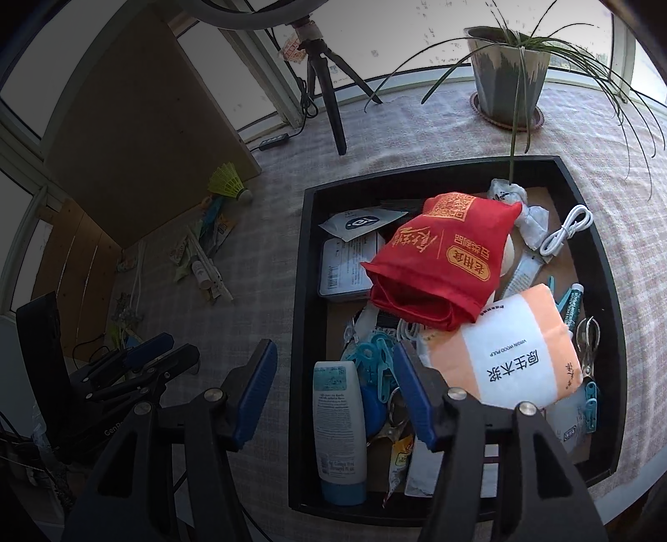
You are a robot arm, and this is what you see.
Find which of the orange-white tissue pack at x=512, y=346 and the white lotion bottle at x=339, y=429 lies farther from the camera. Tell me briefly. Farther: the white lotion bottle
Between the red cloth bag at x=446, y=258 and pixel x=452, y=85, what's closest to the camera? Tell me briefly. That's the red cloth bag at x=446, y=258.
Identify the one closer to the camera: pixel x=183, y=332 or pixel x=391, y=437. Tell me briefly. Pixel x=391, y=437 sits closer.
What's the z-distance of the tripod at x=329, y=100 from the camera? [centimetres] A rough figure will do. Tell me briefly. Approximately 31cm.
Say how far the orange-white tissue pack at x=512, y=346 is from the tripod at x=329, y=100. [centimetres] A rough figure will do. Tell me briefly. That's roughly 37cm.
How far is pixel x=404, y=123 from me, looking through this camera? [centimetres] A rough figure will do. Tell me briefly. Around 35cm.
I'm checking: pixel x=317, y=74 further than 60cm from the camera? No.
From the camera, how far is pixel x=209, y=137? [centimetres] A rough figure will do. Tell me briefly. Looks like 35cm.
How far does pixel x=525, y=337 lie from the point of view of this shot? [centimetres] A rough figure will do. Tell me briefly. Looks like 13cm.
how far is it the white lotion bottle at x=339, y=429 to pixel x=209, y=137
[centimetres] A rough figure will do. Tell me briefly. Best guess: 45cm.
